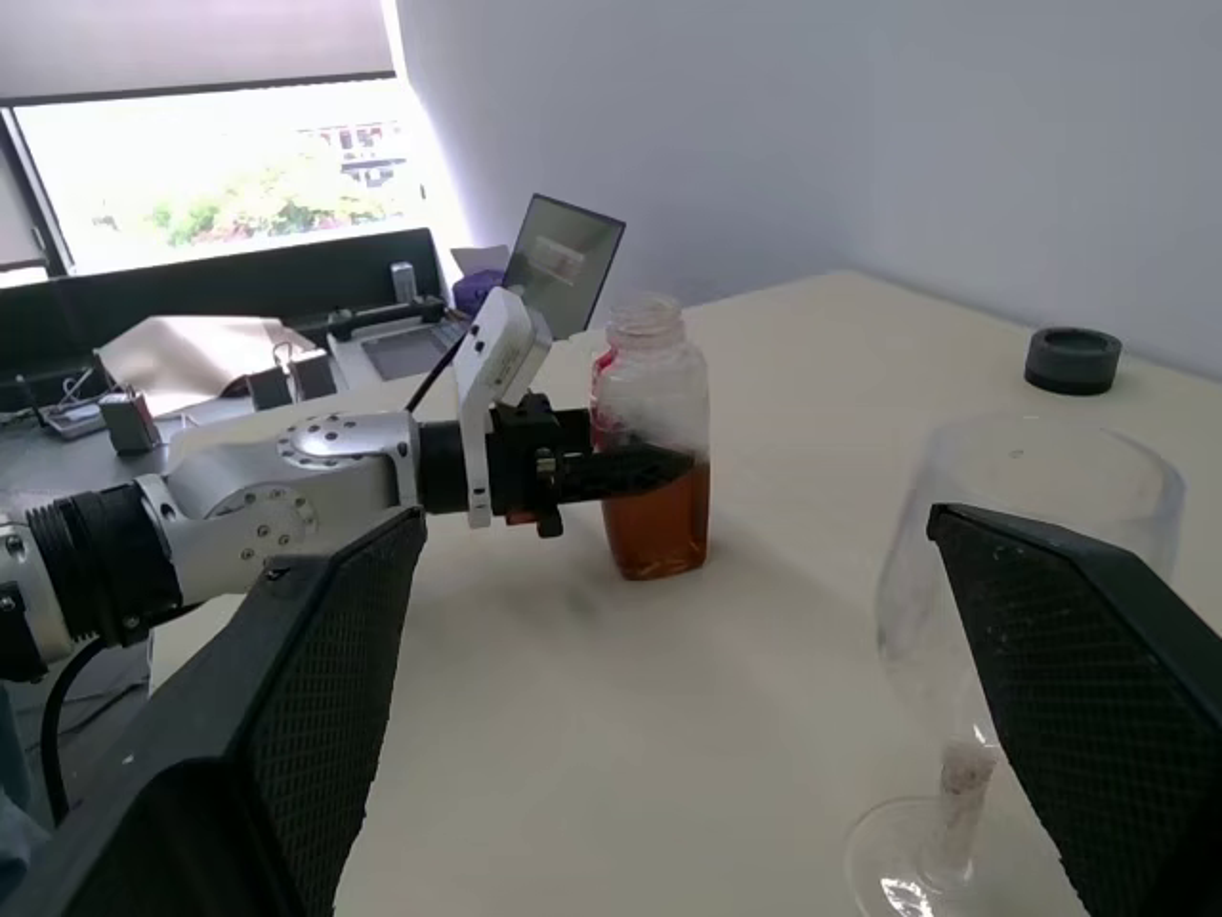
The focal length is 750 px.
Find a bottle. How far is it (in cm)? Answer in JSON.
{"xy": [652, 377], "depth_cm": 35.2}
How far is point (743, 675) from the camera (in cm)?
35.2
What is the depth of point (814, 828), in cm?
28.2
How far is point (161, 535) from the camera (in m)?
0.30
